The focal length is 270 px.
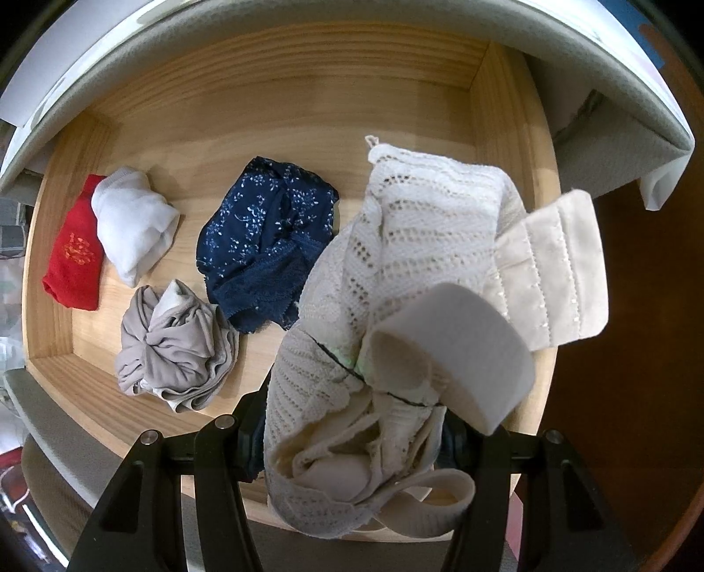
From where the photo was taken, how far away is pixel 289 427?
6.5 centimetres

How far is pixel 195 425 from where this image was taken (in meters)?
0.152

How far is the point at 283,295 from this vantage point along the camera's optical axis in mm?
133

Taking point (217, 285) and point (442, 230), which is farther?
point (217, 285)

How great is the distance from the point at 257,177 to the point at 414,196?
0.300ft

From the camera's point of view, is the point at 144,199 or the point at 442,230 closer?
the point at 442,230

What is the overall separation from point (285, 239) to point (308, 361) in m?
0.076

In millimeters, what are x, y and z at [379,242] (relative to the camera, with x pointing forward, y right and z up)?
(64, 7, 14)

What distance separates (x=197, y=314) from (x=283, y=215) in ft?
0.223

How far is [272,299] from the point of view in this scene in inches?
5.22

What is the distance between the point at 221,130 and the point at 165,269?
0.346ft

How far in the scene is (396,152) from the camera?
0.064 metres

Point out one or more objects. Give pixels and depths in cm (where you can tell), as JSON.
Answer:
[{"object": "cream lace bra", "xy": [418, 229]}, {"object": "open wooden drawer", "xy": [286, 110], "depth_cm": 14.3}]

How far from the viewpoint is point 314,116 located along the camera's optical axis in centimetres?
14.3

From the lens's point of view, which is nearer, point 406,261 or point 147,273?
point 406,261

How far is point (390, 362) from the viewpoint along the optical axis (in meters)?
0.061

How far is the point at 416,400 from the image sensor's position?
0.210 feet

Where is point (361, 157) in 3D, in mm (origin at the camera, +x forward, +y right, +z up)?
(145, 6, 85)
